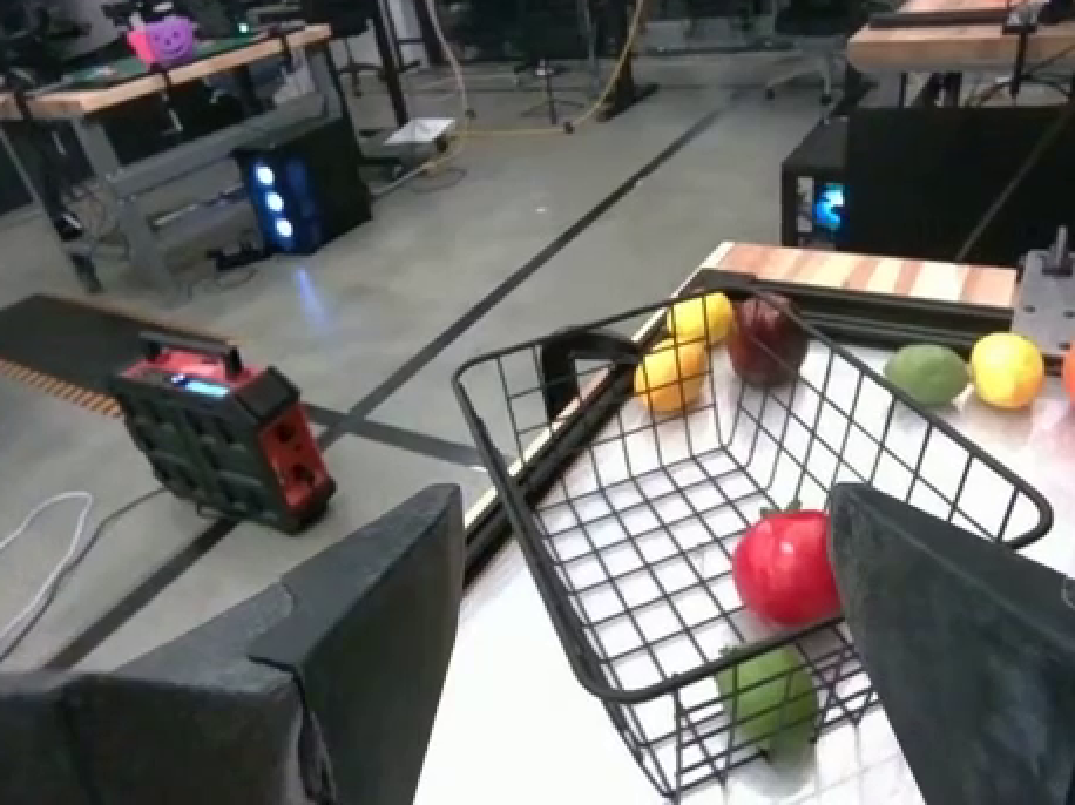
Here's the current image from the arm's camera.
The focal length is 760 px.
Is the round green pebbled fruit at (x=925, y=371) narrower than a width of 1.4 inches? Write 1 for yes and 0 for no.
0
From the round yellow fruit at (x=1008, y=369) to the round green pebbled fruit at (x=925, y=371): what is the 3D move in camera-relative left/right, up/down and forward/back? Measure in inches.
2.1 inches left, 0.1 inches down, 0.8 inches forward.
